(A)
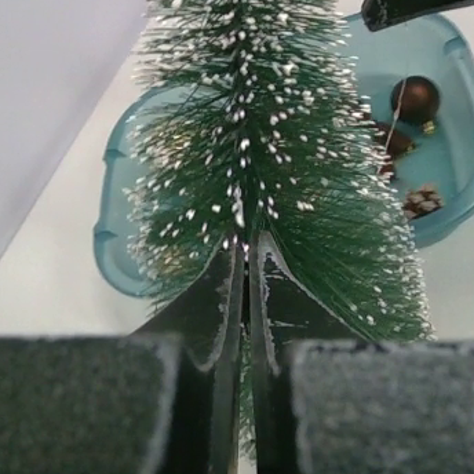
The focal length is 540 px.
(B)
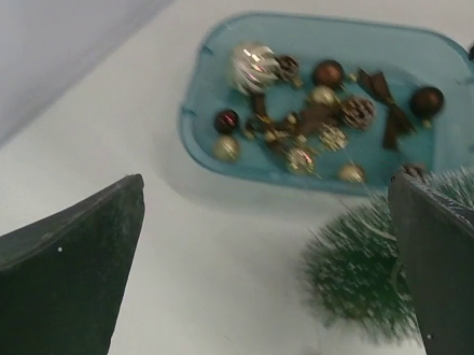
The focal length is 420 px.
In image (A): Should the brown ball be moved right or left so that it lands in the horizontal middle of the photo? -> Left
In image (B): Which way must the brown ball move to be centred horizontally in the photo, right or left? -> Left
